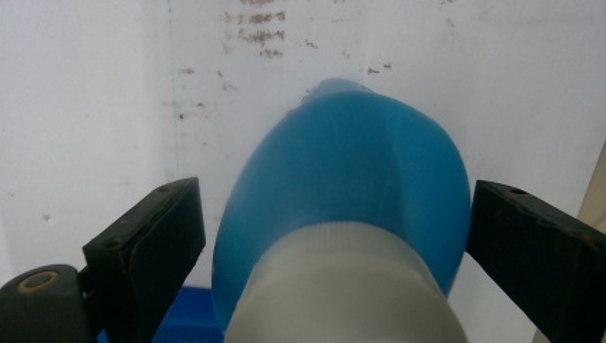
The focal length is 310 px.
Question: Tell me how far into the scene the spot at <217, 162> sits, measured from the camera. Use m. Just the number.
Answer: 0.234

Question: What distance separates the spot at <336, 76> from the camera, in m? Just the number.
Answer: 0.217

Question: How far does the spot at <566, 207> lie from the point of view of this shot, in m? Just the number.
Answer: 0.239

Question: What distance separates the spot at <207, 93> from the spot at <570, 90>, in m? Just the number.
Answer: 0.258

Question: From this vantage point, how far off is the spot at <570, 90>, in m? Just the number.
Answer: 0.218

